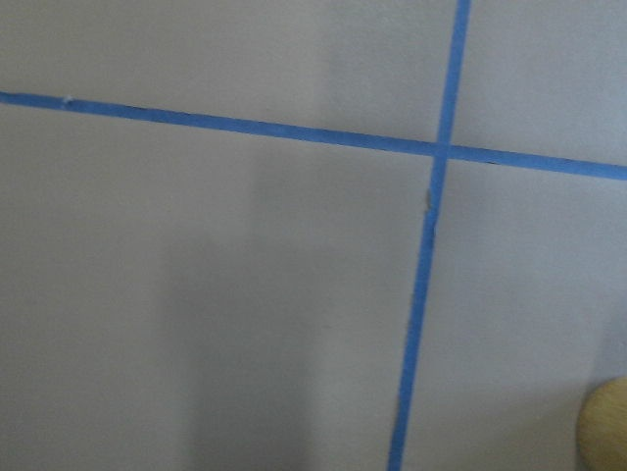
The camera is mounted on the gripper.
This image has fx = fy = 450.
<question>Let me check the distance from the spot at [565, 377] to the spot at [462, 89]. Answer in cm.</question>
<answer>It comes to 21.8cm.</answer>
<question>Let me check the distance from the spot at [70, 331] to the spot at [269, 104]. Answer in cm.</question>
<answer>It comes to 22.6cm.</answer>
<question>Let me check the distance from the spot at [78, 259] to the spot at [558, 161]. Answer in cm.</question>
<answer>It comes to 36.0cm.</answer>
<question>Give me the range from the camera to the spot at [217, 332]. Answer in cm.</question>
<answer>Its depth is about 33.3cm.</answer>
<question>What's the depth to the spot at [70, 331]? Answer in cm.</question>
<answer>34.0cm, roughly.</answer>
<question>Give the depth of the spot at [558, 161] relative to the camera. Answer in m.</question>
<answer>Maybe 0.324m.</answer>
